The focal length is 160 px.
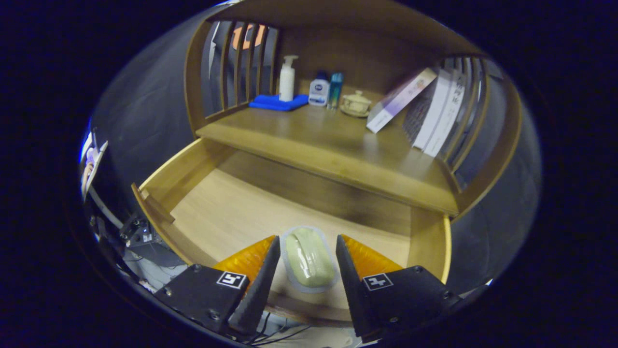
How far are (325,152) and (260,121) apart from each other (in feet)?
0.62

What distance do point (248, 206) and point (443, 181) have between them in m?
0.38

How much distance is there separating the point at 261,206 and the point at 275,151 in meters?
0.13

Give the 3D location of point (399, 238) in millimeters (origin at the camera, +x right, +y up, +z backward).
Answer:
(171, -143, -251)

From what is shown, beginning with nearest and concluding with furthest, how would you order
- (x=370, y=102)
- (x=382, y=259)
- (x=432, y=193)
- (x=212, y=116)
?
(x=382, y=259) → (x=432, y=193) → (x=212, y=116) → (x=370, y=102)

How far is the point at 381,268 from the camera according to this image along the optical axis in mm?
78

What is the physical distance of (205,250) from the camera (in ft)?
0.61

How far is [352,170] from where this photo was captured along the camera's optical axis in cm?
21.0

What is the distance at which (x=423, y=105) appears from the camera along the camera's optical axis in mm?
254

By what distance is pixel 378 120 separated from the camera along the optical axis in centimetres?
30.3

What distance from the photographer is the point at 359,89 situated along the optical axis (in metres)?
0.39

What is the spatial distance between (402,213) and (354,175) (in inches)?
8.00

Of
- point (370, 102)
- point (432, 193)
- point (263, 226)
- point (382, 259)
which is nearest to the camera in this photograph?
point (382, 259)

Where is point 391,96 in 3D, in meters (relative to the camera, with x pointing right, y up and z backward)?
(0.183, 0.213, -0.286)

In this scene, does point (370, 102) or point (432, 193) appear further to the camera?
point (370, 102)

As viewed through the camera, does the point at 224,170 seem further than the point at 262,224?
Yes

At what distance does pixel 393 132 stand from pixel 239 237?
1.431ft

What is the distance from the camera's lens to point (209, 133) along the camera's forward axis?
0.874ft

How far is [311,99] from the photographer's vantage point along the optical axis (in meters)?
0.44

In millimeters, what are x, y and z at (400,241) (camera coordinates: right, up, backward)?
(173, -149, -245)

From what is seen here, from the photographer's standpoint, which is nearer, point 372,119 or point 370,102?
point 372,119

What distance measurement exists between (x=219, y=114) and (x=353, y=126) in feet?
1.12

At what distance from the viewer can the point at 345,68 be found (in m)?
0.36
